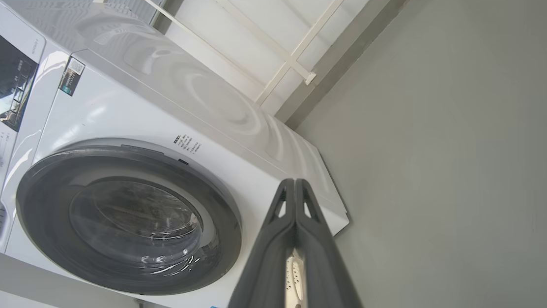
**How far off is the spot at (398, 264) from whoever took this picture?
1: 478 mm
2: 1732 mm
3: 910 mm**
1

**Please tell me whether the spot at (487, 21) or the spot at (122, 74) is farther from the camera.
1: the spot at (122, 74)
2: the spot at (487, 21)**
2

**what is distance between the spot at (80, 35) and the machine at (135, 117)
1: 176 mm
2: 118 mm
3: 262 mm
4: 391 mm**
1

**Which is farther away in this picture, the spot at (258, 37) or the machine at (135, 117)?
1: the machine at (135, 117)
2: the spot at (258, 37)**
2

**From the camera's point of view, how much farther is the spot at (425, 138) than the spot at (80, 35)?
1: 87 mm
2: 148 mm**
2

**Need depth of the spot at (340, 33) from the camera.
1: 293 mm
2: 468 mm
3: 1196 mm
4: 748 mm**
3

**Estimate how far the spot at (258, 37) lies from the spot at (122, 74) in the physical scene.
1: 384 mm
2: 760 mm**
2

